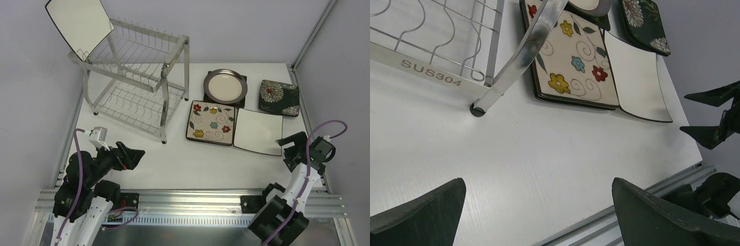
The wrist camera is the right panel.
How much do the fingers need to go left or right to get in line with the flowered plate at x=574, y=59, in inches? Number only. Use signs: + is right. 2.7
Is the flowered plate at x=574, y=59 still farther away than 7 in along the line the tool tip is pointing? Yes
